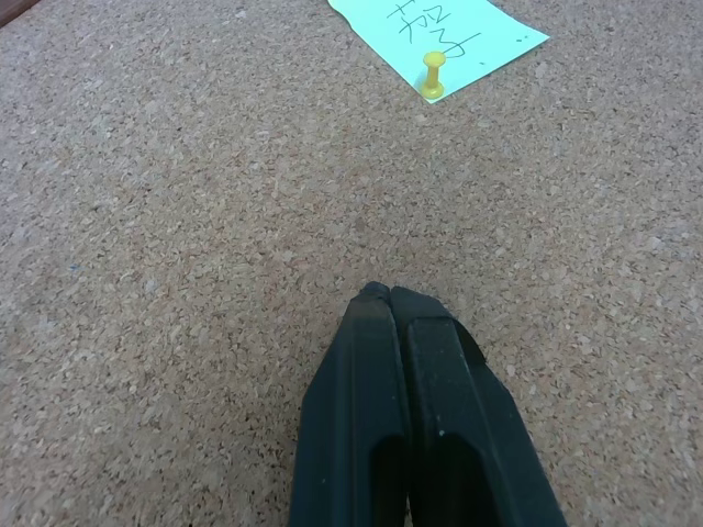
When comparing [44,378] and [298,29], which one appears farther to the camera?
[298,29]

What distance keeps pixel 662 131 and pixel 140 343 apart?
164 mm

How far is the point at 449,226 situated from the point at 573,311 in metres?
0.038

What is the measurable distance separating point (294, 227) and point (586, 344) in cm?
8.0

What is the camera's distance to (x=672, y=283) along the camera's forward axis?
0.110 m

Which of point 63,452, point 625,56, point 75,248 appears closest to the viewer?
point 63,452

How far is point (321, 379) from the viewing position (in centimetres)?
6.8

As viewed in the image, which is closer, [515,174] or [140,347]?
[140,347]

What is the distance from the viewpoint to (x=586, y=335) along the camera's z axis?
0.104 metres

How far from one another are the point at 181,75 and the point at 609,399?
16.3cm

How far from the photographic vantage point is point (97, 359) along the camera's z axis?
0.105 metres

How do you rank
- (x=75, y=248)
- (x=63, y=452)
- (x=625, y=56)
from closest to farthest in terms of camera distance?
1. (x=63, y=452)
2. (x=75, y=248)
3. (x=625, y=56)

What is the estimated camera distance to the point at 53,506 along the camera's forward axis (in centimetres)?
9.1

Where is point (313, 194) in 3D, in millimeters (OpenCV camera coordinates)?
(-11, -21, 126)

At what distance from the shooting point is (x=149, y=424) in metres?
0.098

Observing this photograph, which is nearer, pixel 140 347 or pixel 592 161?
pixel 140 347

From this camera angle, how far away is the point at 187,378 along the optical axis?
0.335 feet

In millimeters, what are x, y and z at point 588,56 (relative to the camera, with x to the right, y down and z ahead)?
(83, -74, 151)

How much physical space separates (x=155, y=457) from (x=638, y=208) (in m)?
0.139

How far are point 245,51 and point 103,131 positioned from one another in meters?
0.057

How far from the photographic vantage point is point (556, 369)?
0.331ft

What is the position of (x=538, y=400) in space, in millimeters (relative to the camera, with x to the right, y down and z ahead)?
(42, 30, 98)

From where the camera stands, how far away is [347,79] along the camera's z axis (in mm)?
148
